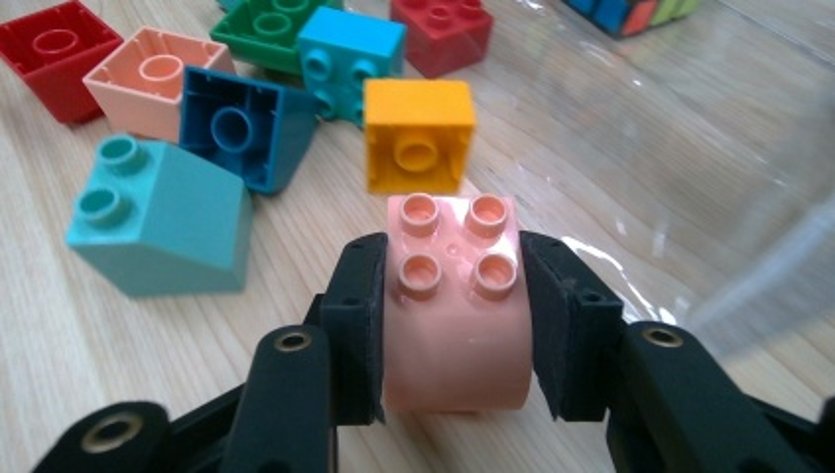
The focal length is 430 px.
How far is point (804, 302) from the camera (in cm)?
13.4
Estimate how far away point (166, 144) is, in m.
0.112
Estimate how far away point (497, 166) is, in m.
0.155
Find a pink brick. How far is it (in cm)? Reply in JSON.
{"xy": [455, 326], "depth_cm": 7.9}
